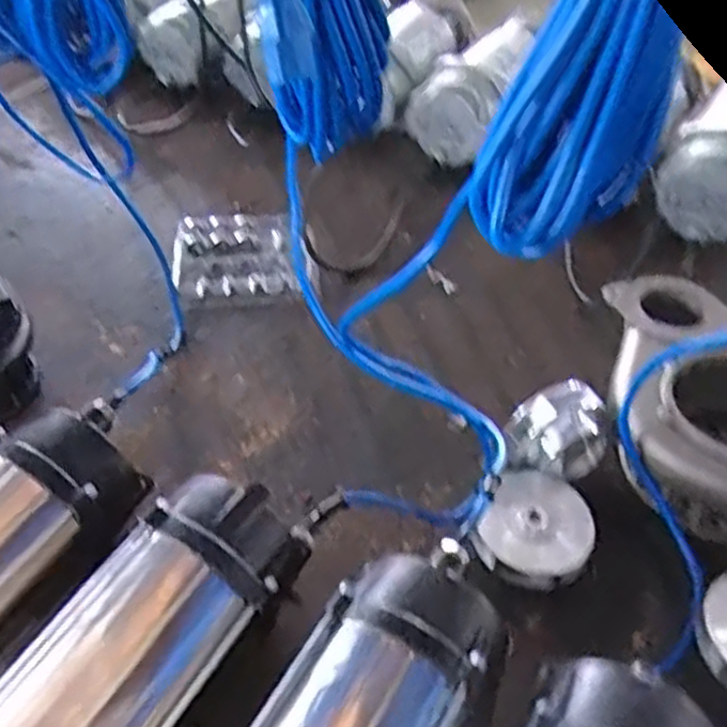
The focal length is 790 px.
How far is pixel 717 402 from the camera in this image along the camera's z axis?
29.33 inches

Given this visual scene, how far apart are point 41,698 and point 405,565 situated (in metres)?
0.246

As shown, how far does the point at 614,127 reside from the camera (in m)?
0.392

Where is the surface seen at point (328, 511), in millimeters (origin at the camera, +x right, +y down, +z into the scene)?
(-28, 119, 640)

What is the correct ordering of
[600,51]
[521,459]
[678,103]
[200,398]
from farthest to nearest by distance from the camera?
[678,103]
[200,398]
[521,459]
[600,51]

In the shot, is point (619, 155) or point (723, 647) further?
point (723, 647)

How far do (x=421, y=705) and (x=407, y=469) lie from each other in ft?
0.911

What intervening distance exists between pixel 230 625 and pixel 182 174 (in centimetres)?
69.6

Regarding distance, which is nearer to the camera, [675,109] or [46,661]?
[46,661]

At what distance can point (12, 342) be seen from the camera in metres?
0.736

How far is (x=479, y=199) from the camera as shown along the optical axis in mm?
421

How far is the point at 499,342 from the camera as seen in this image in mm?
898

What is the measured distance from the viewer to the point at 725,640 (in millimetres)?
607

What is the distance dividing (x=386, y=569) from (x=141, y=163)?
738 mm

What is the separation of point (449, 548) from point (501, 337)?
39.0 centimetres

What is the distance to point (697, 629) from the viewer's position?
0.614m

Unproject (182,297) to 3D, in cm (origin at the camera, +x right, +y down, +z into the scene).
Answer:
(-21.0, -7.6, 90.3)

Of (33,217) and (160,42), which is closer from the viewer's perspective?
(33,217)

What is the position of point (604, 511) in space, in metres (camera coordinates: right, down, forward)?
(0.244, 0.150, 0.816)

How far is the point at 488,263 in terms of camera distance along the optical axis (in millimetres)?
916

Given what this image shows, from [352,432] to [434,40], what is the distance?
0.782 metres

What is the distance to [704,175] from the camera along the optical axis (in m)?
0.939

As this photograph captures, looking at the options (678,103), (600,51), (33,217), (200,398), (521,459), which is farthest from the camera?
(678,103)
